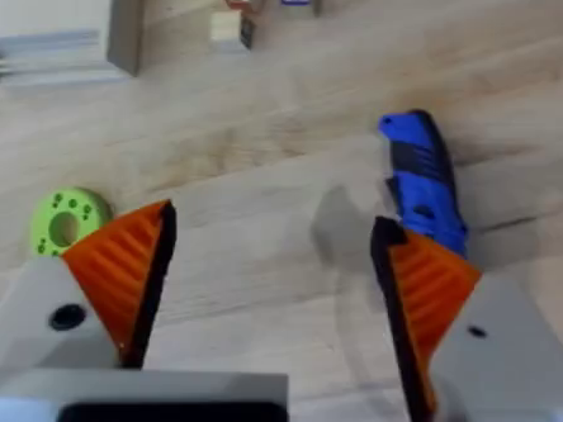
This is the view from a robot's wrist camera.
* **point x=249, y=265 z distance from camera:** 45.2 cm
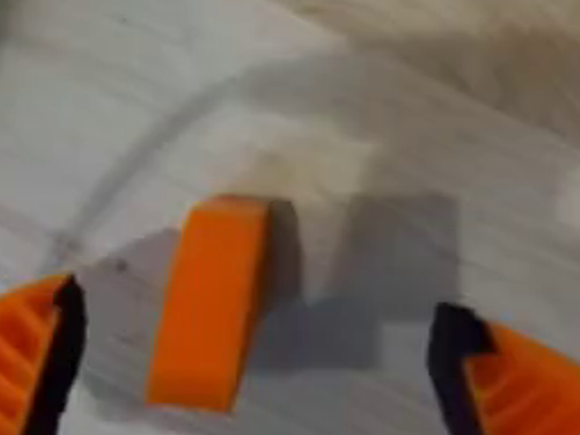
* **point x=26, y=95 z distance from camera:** 26.2 cm
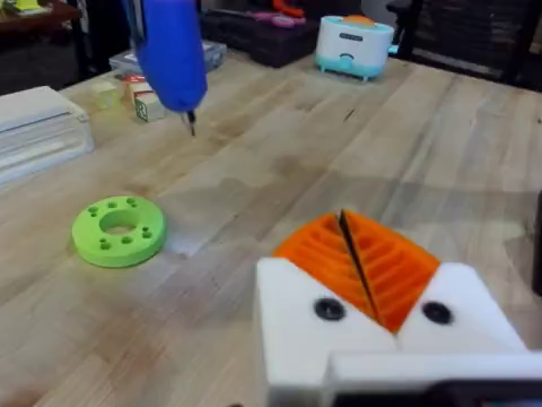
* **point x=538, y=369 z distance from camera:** 9.1 cm
